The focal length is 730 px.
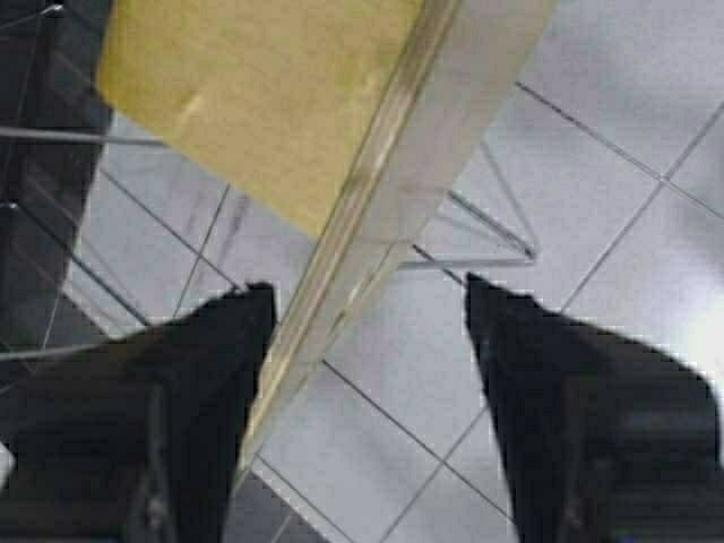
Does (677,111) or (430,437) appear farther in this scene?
(430,437)

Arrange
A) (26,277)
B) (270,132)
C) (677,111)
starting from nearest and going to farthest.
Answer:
(270,132) → (677,111) → (26,277)

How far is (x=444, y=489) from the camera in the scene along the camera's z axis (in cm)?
120.6

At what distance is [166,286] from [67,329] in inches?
12.92

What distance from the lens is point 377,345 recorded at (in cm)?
118.7

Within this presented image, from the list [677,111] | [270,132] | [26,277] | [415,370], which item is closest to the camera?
[270,132]

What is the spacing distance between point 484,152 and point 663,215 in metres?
0.25

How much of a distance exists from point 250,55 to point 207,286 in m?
0.73

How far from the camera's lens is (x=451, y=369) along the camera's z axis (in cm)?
113.6

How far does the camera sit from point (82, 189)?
54.91 inches

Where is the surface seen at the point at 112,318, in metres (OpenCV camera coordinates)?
(-0.565, 0.128, 1.461)

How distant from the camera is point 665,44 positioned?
0.88 metres

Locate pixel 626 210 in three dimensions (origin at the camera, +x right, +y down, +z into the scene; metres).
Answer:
(0.305, -0.058, 0.950)

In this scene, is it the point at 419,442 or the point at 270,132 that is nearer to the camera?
the point at 270,132

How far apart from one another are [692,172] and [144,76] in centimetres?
65.0

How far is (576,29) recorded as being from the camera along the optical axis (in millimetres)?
917

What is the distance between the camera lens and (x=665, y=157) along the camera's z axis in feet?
2.99

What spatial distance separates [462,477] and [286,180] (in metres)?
0.69

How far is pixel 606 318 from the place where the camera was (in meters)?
1.00

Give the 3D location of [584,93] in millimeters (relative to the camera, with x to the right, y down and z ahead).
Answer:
(246, -209, 934)

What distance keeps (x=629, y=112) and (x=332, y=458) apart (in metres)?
0.78

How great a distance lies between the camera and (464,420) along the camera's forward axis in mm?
1151
